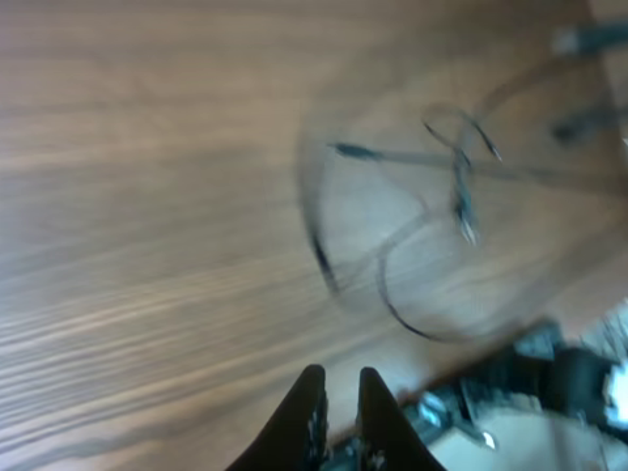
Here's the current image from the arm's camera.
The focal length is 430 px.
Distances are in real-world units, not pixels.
Please estimate how far pixel x=487, y=18 lies from pixel x=240, y=327. Reply in plain English.
I get 24.9 inches.
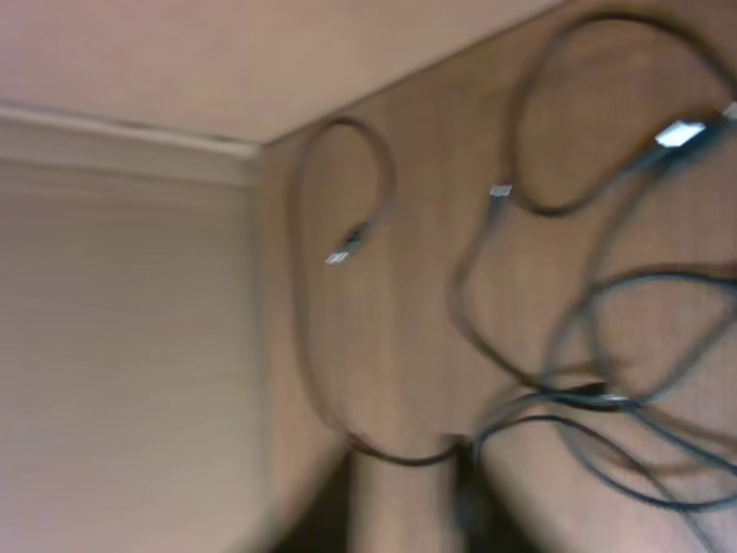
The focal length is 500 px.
Please estimate how far pixel x=645, y=228 lies from pixel x=33, y=426. Reply in plain English.
I get 18.1 inches.
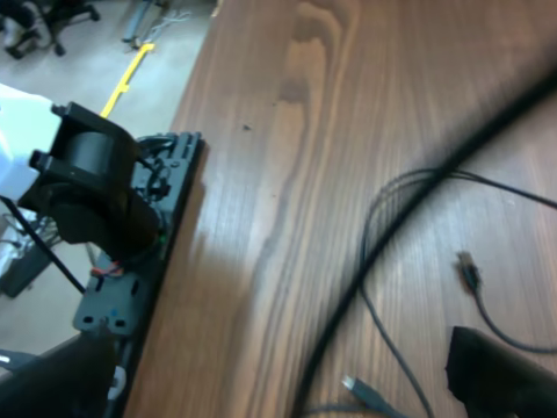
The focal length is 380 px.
Please estimate how far pixel x=399, y=366 lies from pixel x=326, y=229. Reply in plain English.
I get 5.6 inches.
